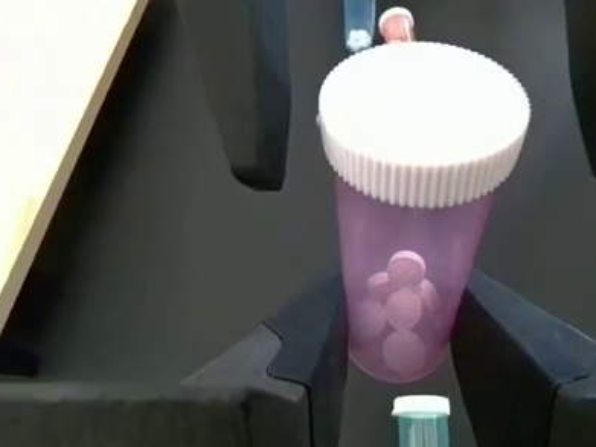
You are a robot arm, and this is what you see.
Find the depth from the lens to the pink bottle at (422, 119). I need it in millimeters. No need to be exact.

Approx. 63 mm

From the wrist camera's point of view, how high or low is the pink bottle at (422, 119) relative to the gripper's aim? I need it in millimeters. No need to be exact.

Up: 44 mm

